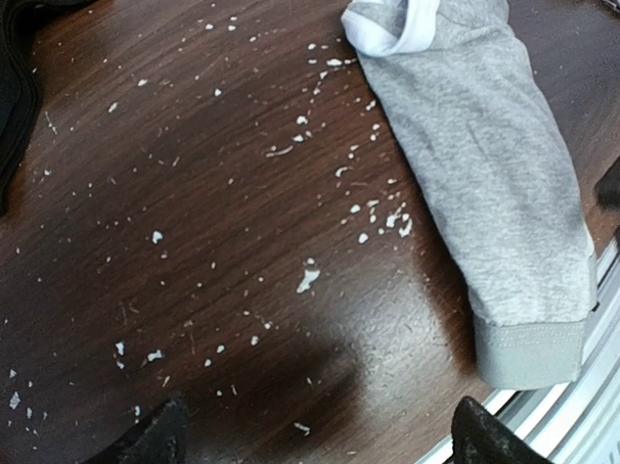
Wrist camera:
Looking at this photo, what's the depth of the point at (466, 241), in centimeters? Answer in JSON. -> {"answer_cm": 13.5}
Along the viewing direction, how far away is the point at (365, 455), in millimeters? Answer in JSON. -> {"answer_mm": 131}
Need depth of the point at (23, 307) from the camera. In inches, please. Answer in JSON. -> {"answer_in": 4.7}
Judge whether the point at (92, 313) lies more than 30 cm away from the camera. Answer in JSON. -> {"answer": false}
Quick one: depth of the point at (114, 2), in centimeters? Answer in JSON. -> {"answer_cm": 15.3}
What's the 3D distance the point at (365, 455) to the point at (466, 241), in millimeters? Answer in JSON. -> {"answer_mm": 105}
